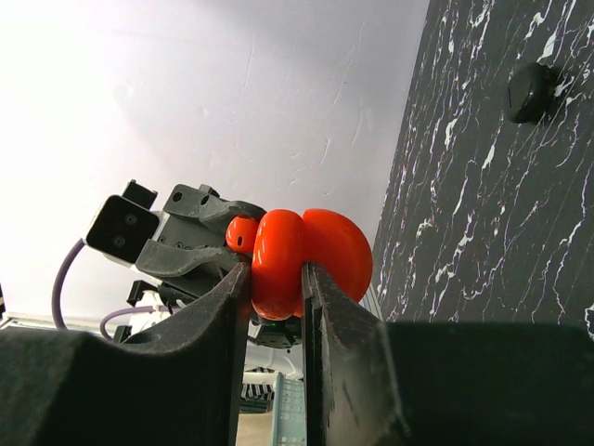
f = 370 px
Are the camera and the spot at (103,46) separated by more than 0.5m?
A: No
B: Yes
B
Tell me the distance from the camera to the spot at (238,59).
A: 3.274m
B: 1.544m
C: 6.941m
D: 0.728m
D
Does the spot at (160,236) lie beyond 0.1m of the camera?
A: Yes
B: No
A
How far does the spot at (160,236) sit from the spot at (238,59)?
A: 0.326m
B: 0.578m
B
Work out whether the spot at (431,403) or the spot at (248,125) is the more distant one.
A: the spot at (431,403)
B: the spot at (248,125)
B
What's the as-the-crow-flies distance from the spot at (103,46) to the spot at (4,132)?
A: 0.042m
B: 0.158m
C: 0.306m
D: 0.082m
C
